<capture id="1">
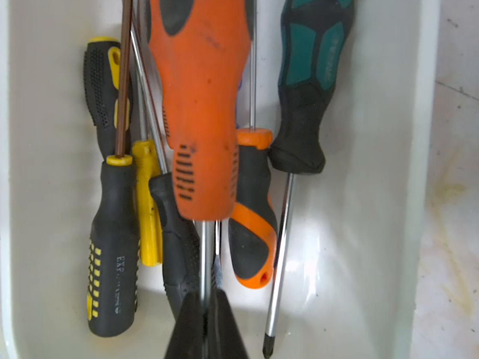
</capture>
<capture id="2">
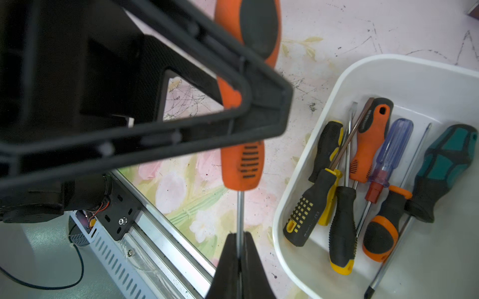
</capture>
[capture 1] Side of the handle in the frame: left.
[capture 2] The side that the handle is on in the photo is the right.
